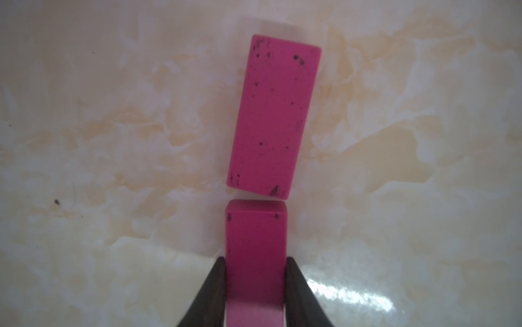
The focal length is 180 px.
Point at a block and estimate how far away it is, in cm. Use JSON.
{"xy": [254, 219], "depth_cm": 8.0}
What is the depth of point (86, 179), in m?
0.102
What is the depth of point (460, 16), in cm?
7.8
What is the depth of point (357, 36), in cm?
8.2
